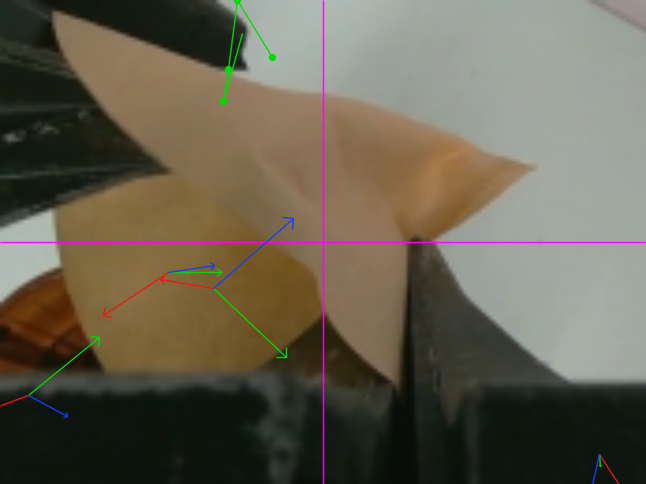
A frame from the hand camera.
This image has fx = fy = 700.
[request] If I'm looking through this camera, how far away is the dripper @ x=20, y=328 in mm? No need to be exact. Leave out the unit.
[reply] 352
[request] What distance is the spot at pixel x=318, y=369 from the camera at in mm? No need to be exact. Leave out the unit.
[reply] 84
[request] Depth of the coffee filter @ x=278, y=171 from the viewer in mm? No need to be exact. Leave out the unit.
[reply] 130
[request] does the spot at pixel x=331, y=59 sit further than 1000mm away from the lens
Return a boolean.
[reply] false
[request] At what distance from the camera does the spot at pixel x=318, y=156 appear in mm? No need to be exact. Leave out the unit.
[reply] 140
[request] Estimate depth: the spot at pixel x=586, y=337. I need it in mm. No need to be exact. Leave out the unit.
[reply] 513
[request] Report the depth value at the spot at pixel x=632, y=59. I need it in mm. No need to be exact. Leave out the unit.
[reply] 588
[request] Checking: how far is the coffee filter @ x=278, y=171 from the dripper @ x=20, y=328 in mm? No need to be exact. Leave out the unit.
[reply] 263
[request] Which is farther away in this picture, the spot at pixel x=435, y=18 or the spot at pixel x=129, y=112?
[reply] spot at pixel x=435, y=18
